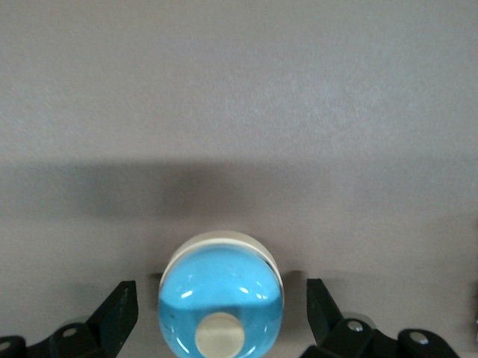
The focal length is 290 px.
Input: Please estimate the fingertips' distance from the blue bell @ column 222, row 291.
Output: 4.8 cm away.
